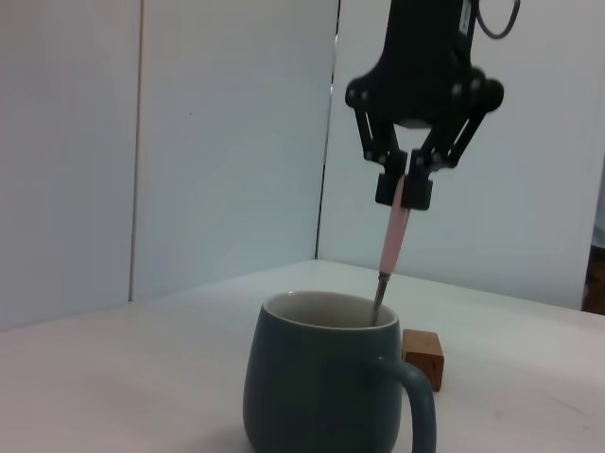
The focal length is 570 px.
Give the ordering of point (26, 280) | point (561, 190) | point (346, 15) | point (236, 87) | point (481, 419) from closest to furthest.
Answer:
1. point (481, 419)
2. point (26, 280)
3. point (236, 87)
4. point (561, 190)
5. point (346, 15)

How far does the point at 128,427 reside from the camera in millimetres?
354

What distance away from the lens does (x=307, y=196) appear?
2.953ft

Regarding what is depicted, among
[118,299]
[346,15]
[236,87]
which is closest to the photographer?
[118,299]

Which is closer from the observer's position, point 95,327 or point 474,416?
point 474,416

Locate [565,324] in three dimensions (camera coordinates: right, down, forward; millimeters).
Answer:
(315, 112, 680)

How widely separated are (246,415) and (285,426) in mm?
36

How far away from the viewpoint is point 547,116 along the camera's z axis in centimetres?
78.4

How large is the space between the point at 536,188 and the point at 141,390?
61.4 cm

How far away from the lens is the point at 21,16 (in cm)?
46.1

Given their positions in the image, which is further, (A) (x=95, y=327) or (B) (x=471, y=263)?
(B) (x=471, y=263)

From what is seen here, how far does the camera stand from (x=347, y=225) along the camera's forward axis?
0.93 metres

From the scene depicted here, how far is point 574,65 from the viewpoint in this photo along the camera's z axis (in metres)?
0.76

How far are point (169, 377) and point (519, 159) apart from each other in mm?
588

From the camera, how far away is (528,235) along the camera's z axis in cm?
81.1

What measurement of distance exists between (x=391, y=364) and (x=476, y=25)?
26.01 inches

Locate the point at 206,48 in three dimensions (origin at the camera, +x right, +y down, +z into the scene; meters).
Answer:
(-0.100, -0.202, 0.648)

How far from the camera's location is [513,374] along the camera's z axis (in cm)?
49.9

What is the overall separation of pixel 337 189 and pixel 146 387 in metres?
0.57

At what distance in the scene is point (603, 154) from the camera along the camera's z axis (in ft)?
2.50

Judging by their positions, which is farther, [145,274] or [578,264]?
[578,264]

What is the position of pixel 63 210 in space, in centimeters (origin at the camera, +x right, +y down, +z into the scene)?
(-21.0, -1.6, 52.6)

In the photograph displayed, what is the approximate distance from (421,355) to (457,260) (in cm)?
44.5
